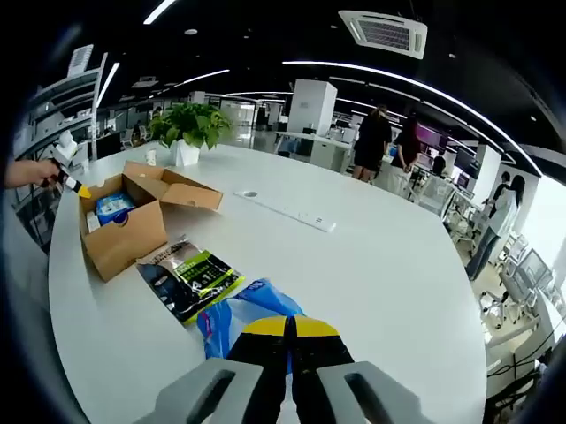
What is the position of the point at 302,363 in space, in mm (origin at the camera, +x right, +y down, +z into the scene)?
(5, 55, 61)

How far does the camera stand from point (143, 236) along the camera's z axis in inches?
9.67

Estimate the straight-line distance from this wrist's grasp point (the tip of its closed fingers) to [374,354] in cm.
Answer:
15.8

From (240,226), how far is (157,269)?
7.72 inches

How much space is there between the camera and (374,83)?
143.65 inches

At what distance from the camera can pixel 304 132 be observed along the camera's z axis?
502.7 cm

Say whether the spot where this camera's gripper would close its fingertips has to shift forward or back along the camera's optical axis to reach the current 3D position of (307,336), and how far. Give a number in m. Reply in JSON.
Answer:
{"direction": "back", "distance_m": 0.048}

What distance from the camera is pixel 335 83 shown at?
4.480 m

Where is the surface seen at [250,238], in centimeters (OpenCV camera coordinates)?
(-7.8, 2.1, 36.2)

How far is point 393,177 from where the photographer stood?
92.49 inches

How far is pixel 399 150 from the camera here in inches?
83.69

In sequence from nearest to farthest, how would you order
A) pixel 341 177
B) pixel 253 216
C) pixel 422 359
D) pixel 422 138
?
1. pixel 422 359
2. pixel 253 216
3. pixel 341 177
4. pixel 422 138

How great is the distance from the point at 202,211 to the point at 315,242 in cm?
27.3

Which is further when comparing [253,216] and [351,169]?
[351,169]

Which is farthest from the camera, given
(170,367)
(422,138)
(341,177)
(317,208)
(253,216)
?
(422,138)

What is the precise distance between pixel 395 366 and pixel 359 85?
630.4 centimetres

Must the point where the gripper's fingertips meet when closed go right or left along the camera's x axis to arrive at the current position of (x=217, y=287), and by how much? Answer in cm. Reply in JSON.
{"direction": "left", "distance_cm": 11.6}

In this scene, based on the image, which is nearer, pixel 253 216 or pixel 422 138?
pixel 253 216

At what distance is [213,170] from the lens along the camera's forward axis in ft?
2.286

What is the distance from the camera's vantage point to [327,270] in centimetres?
31.6

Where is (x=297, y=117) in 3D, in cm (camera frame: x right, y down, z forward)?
(22.2, -336.1, 501.8)

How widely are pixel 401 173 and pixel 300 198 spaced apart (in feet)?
7.800

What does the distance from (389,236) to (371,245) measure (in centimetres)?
9.5

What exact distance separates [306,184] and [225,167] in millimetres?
360

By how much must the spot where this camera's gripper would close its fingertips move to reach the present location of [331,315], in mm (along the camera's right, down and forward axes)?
(46, 68, 109)

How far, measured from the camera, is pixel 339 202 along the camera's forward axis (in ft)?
1.959

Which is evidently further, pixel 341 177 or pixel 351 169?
pixel 351 169
